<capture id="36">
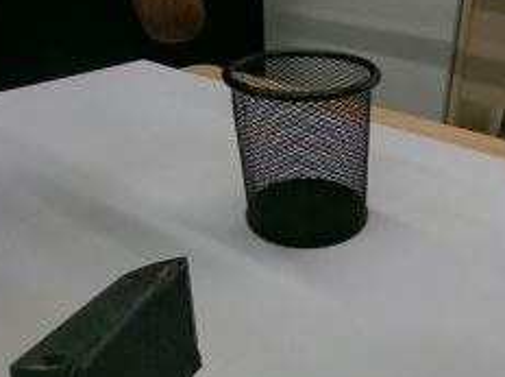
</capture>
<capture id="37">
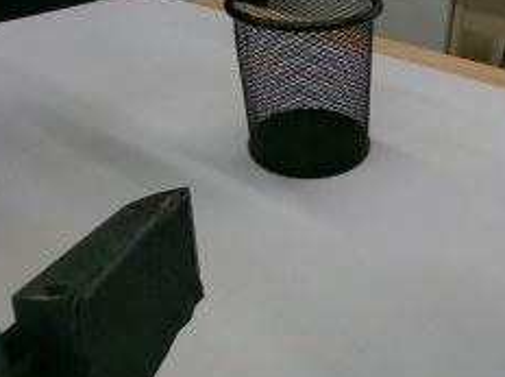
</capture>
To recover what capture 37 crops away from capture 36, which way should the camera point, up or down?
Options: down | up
up
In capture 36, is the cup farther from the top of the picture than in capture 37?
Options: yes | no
yes
